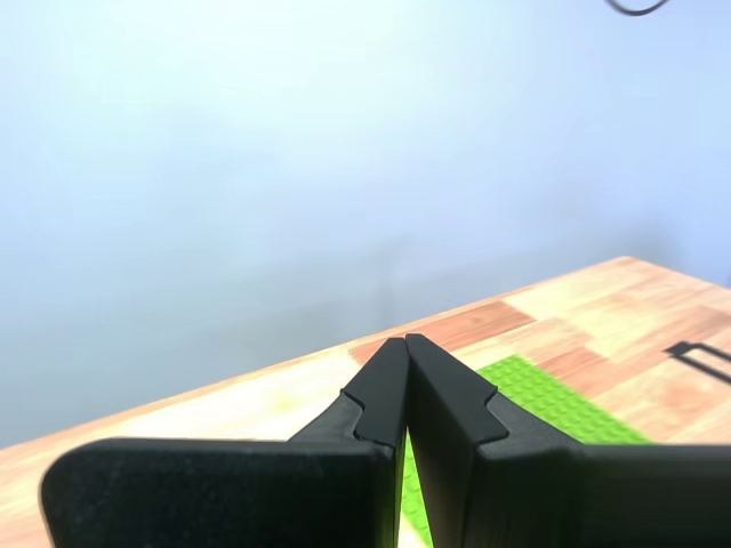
From the camera's point of view, is pixel (525,101) or pixel (699,256) farther away?
=> pixel (699,256)
Depth ordering question: pixel (292,176) in front of pixel (685,267) relative to the camera?
=> yes
Which is the more distant of pixel (219,332) and pixel (708,488)?
=> pixel (219,332)
distance from camera to pixel (706,41)? A rough figure will do.
=> ~5 feet
What's the straight distance from pixel (706,41) over to pixel (708,488)? A rough figure will do.
=> ~7 feet
